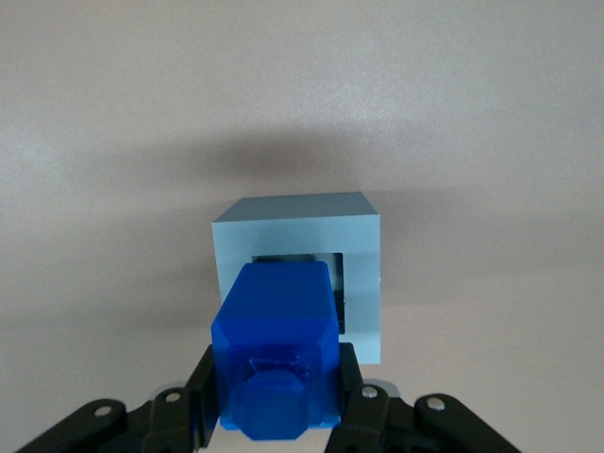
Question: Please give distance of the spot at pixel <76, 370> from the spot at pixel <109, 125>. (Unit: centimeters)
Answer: Best guess: 21.0 centimeters.

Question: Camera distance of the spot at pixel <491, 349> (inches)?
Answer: The camera is 11.8 inches from the spot at pixel <491, 349>.

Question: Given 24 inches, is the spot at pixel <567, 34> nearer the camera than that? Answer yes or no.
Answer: yes

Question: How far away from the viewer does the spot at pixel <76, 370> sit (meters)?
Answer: I'd say 0.310 meters.

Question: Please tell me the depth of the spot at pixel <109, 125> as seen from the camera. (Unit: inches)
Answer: It's roughly 10.4 inches from the lens.

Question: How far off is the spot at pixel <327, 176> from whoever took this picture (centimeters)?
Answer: It's about 27.1 centimeters away.

